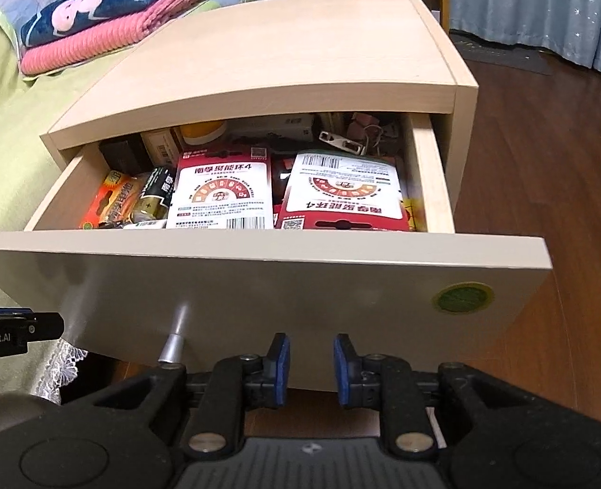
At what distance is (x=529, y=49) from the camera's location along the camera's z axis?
136.4 cm

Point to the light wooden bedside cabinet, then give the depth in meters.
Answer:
(272, 61), 0.281 meters

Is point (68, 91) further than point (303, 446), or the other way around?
point (68, 91)

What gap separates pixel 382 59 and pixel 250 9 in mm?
302

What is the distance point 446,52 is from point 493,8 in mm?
1536

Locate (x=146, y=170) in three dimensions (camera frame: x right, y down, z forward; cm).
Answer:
(-17.3, -8.4, 37.2)

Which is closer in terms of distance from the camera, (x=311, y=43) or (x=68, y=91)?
(x=311, y=43)

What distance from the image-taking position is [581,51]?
1.153 metres

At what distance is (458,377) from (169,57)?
1.329 feet

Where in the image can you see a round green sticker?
(461, 298)

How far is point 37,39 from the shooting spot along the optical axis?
0.744 metres

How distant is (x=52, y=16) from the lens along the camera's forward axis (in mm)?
705

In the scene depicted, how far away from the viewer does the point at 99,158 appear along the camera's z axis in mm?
349

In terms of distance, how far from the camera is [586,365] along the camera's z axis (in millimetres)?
502

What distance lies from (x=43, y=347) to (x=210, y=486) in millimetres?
550

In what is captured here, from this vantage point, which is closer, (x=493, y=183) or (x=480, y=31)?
(x=493, y=183)

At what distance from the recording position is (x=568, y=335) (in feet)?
1.800

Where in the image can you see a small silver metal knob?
(172, 345)

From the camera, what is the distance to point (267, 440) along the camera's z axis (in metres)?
0.058

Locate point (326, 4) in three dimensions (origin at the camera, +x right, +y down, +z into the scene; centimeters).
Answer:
(3.3, -32.6, 40.8)
